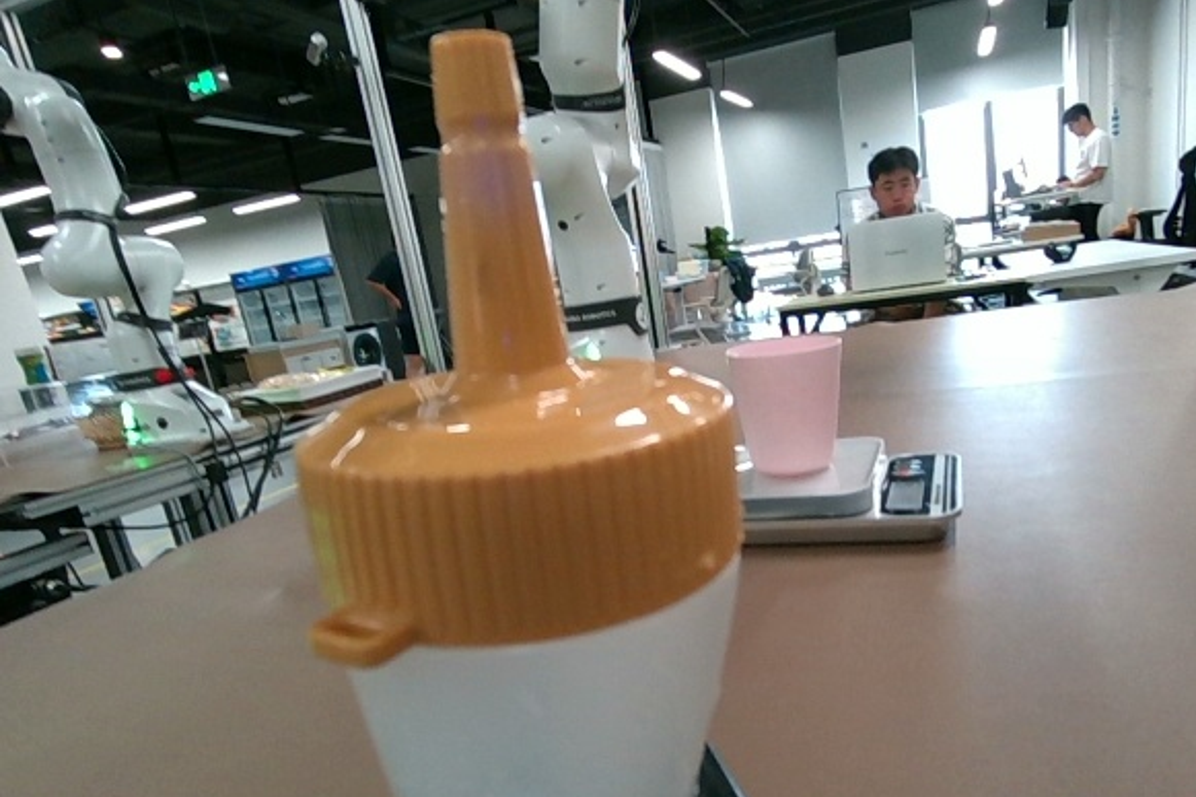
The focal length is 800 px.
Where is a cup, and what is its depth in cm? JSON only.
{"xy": [789, 375], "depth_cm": 50.1}
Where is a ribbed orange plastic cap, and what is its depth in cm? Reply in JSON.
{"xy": [523, 497], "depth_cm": 8.5}
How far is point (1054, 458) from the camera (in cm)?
61.5
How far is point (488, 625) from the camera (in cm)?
8.8
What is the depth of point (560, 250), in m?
1.092
